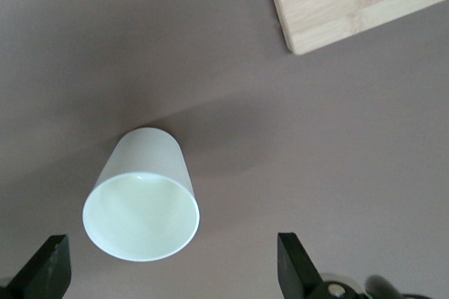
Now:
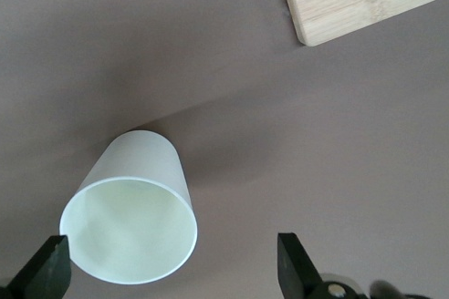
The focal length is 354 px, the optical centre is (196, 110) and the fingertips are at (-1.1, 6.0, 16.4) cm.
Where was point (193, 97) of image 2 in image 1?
[194, 97]
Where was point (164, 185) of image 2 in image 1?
[171, 178]
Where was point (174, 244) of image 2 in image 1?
[179, 228]
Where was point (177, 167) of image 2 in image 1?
[181, 161]
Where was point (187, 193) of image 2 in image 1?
[190, 184]
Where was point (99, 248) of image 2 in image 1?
[115, 232]
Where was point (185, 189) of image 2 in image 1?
[188, 180]
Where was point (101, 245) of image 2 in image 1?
[117, 230]
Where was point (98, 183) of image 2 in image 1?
[114, 178]
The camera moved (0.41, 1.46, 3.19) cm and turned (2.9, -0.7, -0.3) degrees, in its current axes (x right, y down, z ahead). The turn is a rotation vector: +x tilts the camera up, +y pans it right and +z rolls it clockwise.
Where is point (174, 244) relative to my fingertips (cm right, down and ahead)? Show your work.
Same point in image 1: (179, 228)
Lens distortion: small
Without the rotation = (179, 228) rotated by (-2.9, 0.7, 0.3) degrees = (182, 248)
Shift in x = 182 − 174 = 8 px, too small to triangulate
Depth ≈ 21.9 cm
Right of the camera = (x − centre x) × depth / focal length = (174 − 196) × 21.9 / 354 = -1.4 cm
Down from the camera = (y − centre y) × depth / focal length = (244 − 110) × 21.9 / 354 = 8.3 cm
Offset = (right, down, depth) − fingertips = (-1.4, 8.3, 21.9) − (-1.1, 6.0, 16.4) = (-0.3, 2.3, 5.5) cm
If I closed now, would that point be between the fingertips? no
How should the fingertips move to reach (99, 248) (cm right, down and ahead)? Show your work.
Same point in image 1: (115, 232)
Lens distortion: small
Without the rotation = (115, 232) rotated by (-2.9, 0.7, 0.3) degrees = (117, 252)
Shift in x = 117 − 99 = 18 px
Pixels from centre = 117 − 196 = -79 px
Depth = (focal length × move right − pixels from centre × move ahead) / shift = (354 × 0.41 − (-79) × 3.19) / 18 = (145.14 − (-252.01)) / 18 = 397.15 / 18 = 22.1 cm
Right of the camera = (x − centre x) × depth / focal length = (99 − 196) × 22.1 / 354 = -6.1 cm
Down from the camera = (y − centre y) × depth / focal length = (248 − 110) × 22.1 / 354 = 8.6 cm
Offset = (right, down, depth) − fingertips = (-6.1, 8.6, 22.1) − (-1.1, 6.0, 16.4) = (-5.0, 2.6, 5.7) cm
If I closed now, would that point be between the fingertips? no
